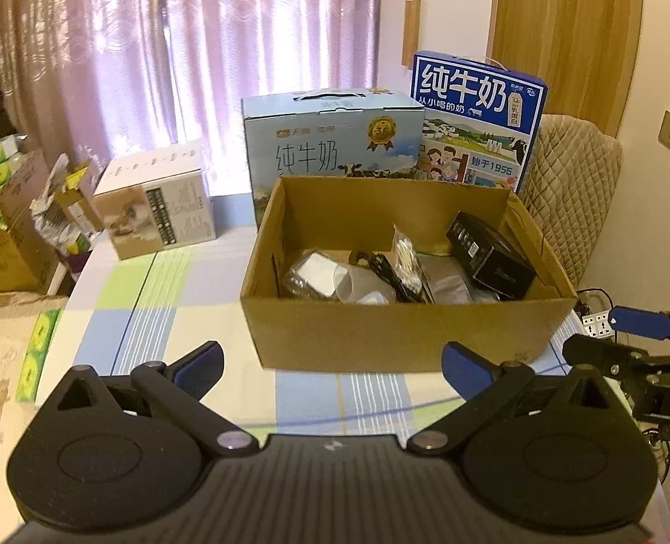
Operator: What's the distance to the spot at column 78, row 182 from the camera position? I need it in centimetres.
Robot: About 75.4 cm.
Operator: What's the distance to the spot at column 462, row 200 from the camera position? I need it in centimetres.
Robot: About 43.5 cm.
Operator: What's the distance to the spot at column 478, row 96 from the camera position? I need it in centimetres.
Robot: About 44.5 cm.
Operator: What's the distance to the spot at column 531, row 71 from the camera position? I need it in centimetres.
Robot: About 50.1 cm.
